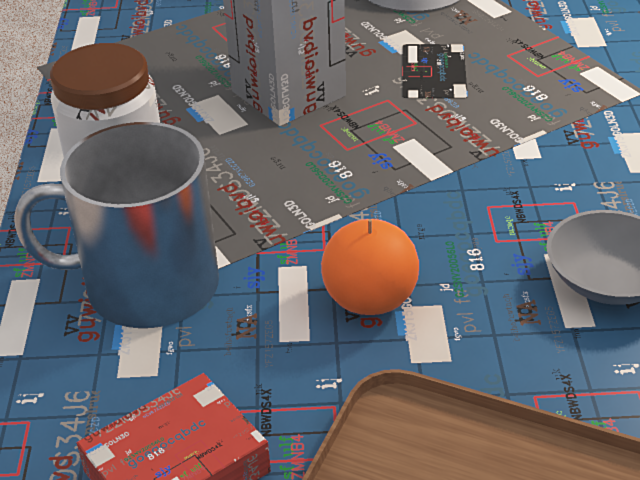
### Estimate how far the mug at (134, 242) lies from the bowl at (598, 255) in the physical scene. [mm]
315 millimeters

### Farther one, the bowl at (598, 255) or pixel (550, 466)?
The bowl at (598, 255)

### Under 710 millimeters from the camera, the card at (434, 71)? Return a boolean.
False

### depth of the box at (178, 440)
[mm]
619 millimeters

